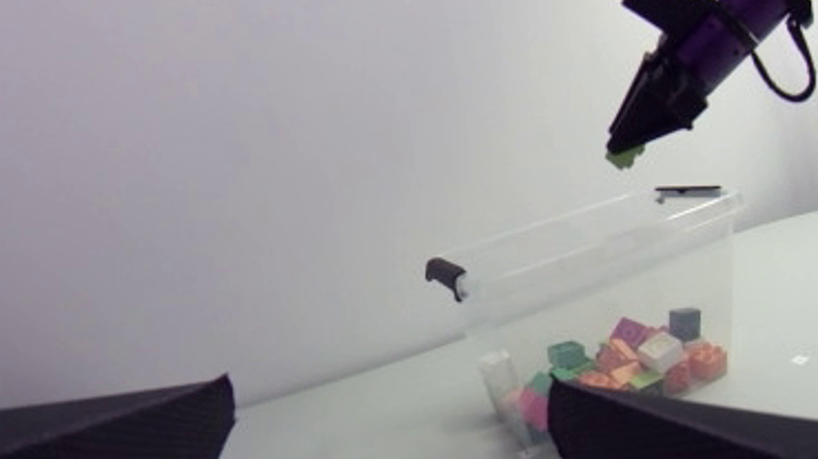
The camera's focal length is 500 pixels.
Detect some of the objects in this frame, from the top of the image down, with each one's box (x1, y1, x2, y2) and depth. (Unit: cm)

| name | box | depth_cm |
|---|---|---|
| clear plastic bin | [426, 193, 743, 457] | 36.5 |
| colored block | [669, 308, 701, 341] | 38.5 |
| colored block | [610, 317, 650, 350] | 37.6 |
| colored block | [638, 333, 685, 373] | 38.6 |
| colored block | [596, 339, 638, 373] | 37.6 |
| colored block | [548, 341, 592, 370] | 36.9 |
| colored block | [689, 346, 727, 381] | 40.2 |
| colored block | [519, 390, 548, 430] | 38.0 |

